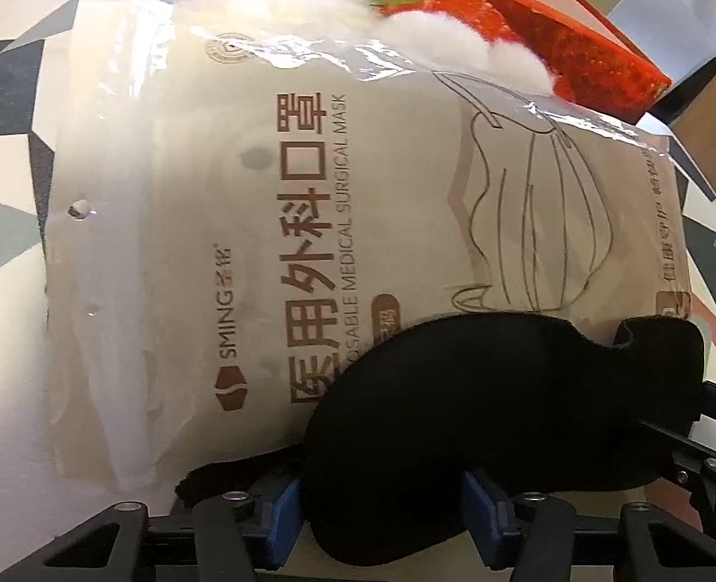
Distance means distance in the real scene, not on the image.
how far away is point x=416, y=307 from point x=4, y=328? That's roughly 6 in.
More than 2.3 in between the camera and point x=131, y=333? yes
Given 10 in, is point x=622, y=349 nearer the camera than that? yes
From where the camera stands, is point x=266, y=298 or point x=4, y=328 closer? Point x=266, y=298, I think.
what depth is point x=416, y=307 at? 6 in or so.
